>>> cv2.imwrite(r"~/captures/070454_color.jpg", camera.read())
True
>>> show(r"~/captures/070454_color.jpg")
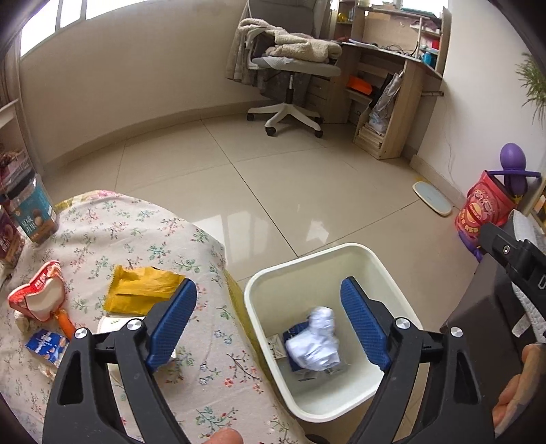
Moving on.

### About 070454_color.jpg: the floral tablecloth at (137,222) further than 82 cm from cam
no

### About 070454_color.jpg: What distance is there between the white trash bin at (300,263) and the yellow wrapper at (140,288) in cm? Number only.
22.8

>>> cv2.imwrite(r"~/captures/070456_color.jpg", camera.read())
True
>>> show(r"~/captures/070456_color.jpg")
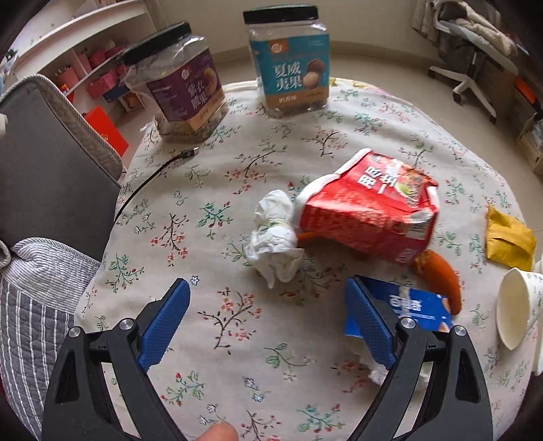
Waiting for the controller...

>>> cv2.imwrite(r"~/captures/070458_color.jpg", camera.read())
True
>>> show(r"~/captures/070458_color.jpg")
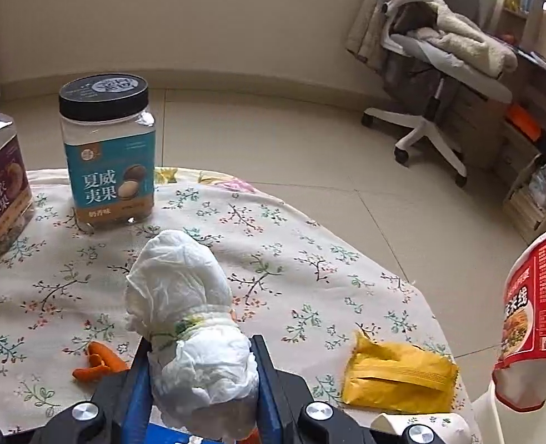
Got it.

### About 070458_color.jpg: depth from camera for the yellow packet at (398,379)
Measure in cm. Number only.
27.8

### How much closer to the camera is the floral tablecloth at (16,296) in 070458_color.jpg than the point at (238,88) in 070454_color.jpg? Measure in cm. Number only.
110.4

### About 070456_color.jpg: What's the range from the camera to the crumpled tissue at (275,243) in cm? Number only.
14.3

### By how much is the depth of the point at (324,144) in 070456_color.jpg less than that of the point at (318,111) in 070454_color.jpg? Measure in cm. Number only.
126.2

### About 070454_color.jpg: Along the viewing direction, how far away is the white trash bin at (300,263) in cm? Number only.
30.3

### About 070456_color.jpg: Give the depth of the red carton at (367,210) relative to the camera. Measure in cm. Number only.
10.4

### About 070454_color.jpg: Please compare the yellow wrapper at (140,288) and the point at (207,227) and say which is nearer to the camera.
yellow wrapper at (140,288)

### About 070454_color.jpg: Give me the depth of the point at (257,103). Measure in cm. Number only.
151.1

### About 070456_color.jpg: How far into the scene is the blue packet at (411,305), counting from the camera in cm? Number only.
11.7

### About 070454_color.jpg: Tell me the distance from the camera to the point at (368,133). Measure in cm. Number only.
115.2

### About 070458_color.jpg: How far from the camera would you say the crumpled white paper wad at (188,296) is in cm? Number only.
10.5

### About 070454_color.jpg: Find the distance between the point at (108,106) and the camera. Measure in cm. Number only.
95.4

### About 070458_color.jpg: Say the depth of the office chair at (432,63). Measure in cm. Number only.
107.2

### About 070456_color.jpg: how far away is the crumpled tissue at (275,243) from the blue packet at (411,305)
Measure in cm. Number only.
11.2

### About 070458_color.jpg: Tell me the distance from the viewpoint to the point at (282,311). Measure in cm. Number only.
33.2

